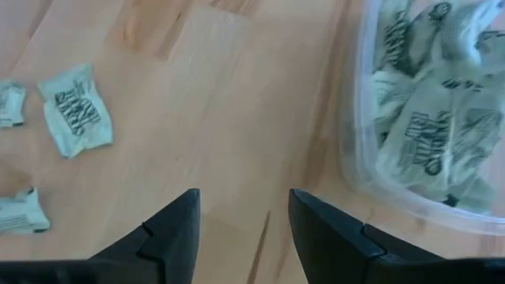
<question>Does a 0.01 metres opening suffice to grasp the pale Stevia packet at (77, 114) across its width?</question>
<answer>No.</answer>
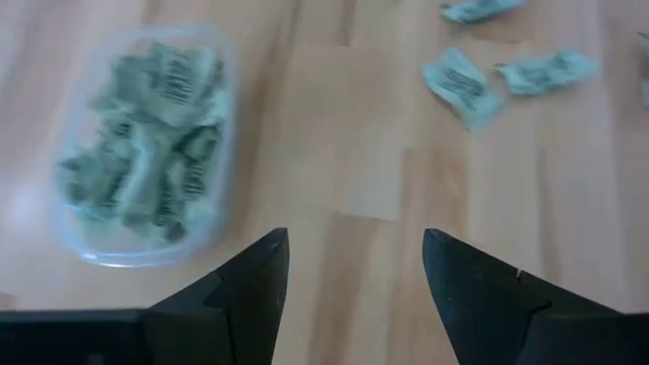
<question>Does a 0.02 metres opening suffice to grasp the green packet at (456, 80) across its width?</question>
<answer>No.</answer>
